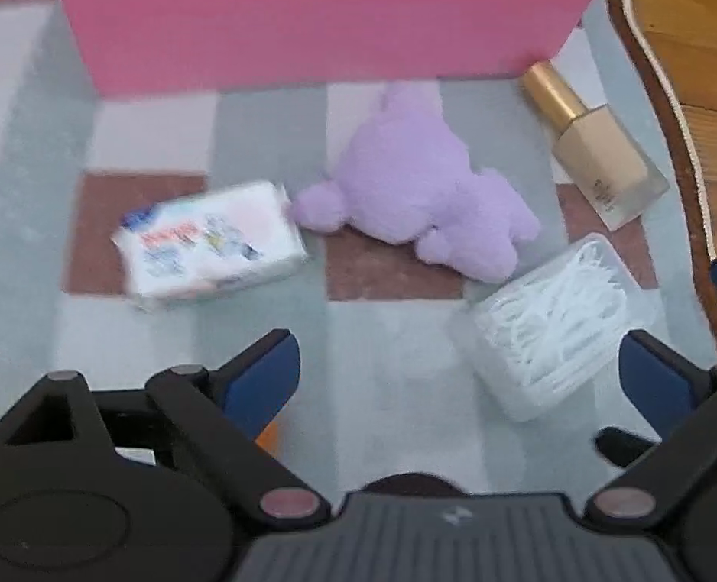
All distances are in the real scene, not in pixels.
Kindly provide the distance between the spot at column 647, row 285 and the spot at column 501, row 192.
10.7 centimeters
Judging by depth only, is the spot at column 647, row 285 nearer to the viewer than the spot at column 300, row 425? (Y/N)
N
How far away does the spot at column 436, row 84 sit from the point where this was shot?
32.0 centimeters
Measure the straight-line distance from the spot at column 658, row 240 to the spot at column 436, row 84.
16.3 centimeters
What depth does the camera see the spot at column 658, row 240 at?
30.3 centimeters
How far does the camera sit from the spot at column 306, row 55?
28.4 centimeters
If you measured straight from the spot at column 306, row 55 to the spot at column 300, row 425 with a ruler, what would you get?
18.6 centimeters
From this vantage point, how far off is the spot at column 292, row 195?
28.5 centimeters
